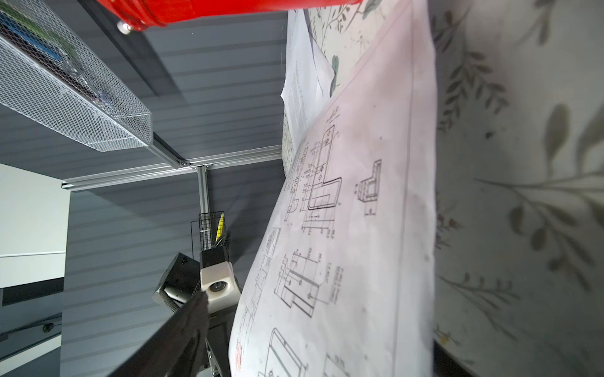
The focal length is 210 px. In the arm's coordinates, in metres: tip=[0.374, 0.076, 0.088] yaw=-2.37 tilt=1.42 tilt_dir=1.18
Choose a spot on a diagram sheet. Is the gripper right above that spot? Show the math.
Diagram sheet: pixel (368, 300)
Spot straight below the gripper: (450, 272)
Gap right in the image ≈ 0.008 m, after correcting for the viewing angle (in raw pixels, the point is left of the landing spot)
Gap up in the image ≈ 0.018 m, after correcting for the viewing angle (in raw pixels, the point is below the landing spot)
Image right, in the arm's axes = (cos(yaw), sin(yaw)) = (cos(-2.37), sin(-2.37)) = (-0.717, -0.697)
Image up, in the arm's axes = (-sin(yaw), cos(yaw)) = (0.697, -0.717)
Move = gap right * image right + gap up * image up = 0.008 * (-0.717, -0.697) + 0.018 * (0.697, -0.717) = (0.007, -0.018) m
New position = tip + move = (0.374, 0.076) + (0.007, -0.018) = (0.381, 0.058) m
Length of the move = sqrt(0.007^2 + (-0.018)^2) = 0.019 m
Lined up (within 0.02 m)? 0.019 < 0.02, so yes
